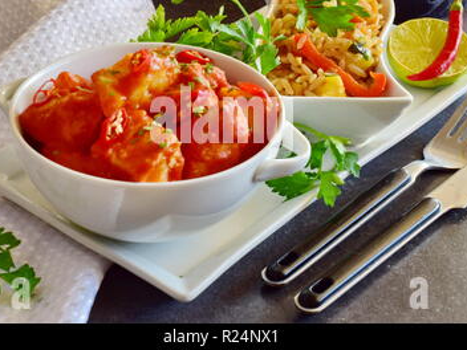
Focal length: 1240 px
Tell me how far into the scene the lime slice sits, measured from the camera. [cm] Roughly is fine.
about 84 cm
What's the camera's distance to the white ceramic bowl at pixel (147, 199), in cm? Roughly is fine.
about 63 cm
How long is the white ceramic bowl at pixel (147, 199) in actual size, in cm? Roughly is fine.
about 15 cm
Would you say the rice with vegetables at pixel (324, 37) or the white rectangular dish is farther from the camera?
the rice with vegetables
